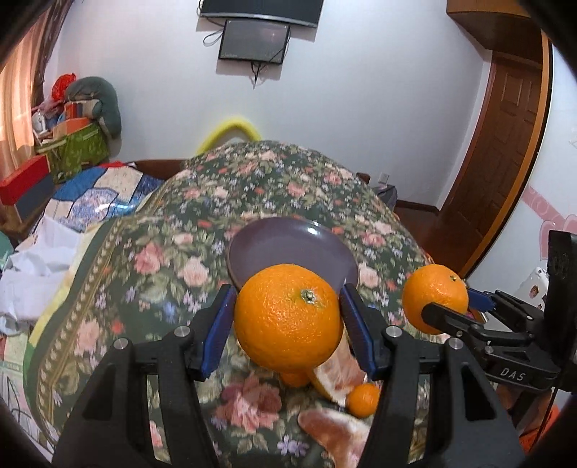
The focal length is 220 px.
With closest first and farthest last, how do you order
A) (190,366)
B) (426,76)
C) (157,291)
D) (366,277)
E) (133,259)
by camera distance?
1. (190,366)
2. (157,291)
3. (133,259)
4. (366,277)
5. (426,76)

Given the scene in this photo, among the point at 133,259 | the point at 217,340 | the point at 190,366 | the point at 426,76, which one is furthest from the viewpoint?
the point at 426,76

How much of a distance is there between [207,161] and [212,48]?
1003mm

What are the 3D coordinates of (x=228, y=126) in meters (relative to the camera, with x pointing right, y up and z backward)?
(-0.398, 0.694, -1.308)

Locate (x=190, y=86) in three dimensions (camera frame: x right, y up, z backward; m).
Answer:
(-0.632, 0.937, -1.097)

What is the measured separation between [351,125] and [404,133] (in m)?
0.498

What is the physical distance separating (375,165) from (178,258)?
1.757 metres

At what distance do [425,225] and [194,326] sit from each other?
223.9 centimetres

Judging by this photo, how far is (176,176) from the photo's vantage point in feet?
1.958

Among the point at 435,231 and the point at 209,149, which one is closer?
the point at 209,149

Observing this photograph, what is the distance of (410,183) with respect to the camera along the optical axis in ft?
6.061

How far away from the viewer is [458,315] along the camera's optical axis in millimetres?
116

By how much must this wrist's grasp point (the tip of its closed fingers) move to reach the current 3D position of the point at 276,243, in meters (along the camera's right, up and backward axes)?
(-0.020, 0.017, -0.226)

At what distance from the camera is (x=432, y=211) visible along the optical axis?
2077 mm

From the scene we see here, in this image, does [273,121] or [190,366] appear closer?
[190,366]

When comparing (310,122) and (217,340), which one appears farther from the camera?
(310,122)

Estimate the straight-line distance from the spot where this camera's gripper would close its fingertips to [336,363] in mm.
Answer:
103

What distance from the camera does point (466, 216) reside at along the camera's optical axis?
1637 millimetres

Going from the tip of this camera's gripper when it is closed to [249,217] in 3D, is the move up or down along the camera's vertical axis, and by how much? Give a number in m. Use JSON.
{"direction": "up", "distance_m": 0.063}

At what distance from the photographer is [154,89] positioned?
1.033 m

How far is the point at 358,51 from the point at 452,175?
155.8 centimetres

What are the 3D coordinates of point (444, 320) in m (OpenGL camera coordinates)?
(0.113, -0.065, -0.122)

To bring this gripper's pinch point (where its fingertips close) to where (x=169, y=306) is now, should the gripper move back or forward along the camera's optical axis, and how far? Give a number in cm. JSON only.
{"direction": "forward", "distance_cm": 9.0}

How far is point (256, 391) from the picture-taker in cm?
17.0

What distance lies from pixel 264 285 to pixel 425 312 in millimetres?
127

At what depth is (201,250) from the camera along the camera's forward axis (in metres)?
0.308

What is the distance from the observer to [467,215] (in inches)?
63.41
